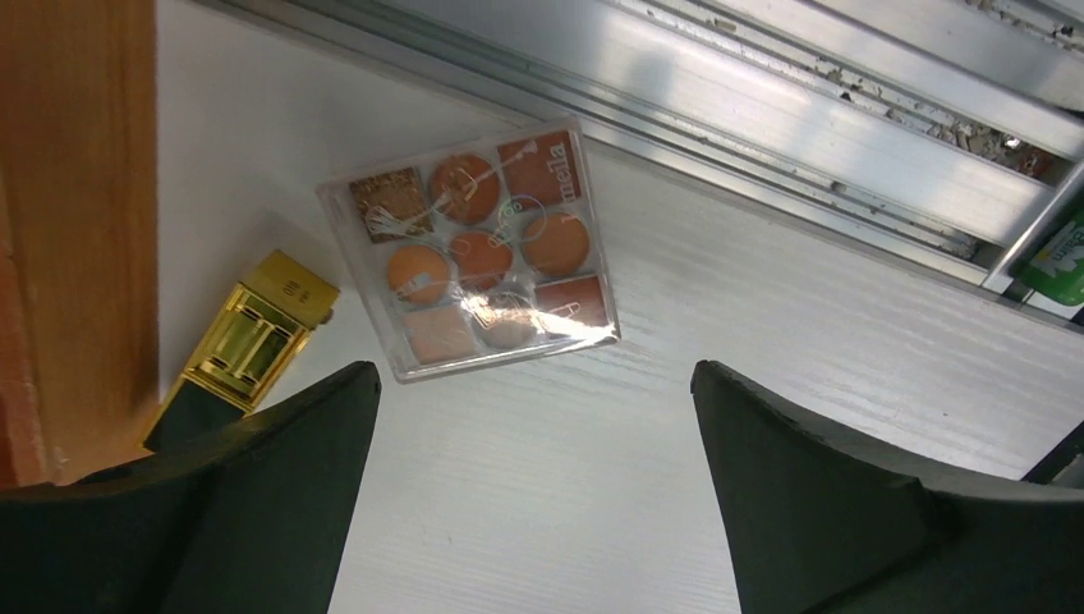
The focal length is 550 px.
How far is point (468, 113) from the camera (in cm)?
14.6
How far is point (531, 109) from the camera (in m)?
0.15
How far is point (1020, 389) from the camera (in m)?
0.19
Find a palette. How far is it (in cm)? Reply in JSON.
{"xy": [464, 223], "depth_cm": 15.6}
